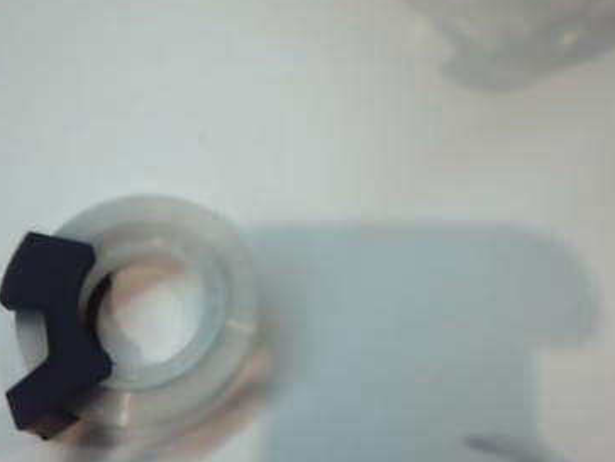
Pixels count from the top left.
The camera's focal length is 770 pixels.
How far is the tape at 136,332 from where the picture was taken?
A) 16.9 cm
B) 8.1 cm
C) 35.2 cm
A)
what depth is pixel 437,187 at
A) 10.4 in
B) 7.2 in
B)
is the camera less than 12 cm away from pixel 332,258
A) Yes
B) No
B)
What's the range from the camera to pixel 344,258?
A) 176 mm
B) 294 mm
A)
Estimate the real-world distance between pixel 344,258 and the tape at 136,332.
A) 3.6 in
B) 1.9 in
B)
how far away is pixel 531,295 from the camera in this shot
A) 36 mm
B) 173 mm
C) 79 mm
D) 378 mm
B)
